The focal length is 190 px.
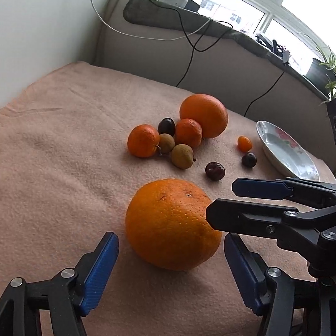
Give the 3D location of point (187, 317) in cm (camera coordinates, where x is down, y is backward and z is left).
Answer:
(11.1, -11.0, -1.4)

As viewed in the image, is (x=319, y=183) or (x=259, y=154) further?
(x=259, y=154)

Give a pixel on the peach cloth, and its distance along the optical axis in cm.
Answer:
[36,180], 14.5 cm

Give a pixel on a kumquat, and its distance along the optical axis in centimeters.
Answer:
(244, 143), 30.1 centimeters

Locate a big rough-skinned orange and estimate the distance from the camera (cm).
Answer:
(173, 224), 10.8 cm

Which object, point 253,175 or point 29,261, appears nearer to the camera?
point 29,261

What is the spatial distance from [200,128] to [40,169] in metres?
0.194

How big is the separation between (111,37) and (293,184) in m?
0.554

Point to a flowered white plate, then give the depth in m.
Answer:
(288, 152), 0.375 m

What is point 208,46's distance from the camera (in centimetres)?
44.1

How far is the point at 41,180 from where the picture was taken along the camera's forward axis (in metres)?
0.148

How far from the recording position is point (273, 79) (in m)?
0.487

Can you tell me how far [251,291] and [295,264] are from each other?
0.178 meters

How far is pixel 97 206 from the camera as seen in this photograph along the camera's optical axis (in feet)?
0.503

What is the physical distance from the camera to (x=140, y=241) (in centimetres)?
11.2

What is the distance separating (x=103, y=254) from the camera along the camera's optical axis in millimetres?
89

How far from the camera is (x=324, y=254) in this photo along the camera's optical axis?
5.2 cm

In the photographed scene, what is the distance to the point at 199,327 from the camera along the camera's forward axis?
0.105 meters

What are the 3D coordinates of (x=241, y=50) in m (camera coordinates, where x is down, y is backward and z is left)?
(-0.339, -0.442, -0.202)

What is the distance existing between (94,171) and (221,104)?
0.200 m

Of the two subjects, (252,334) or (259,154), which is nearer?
(252,334)
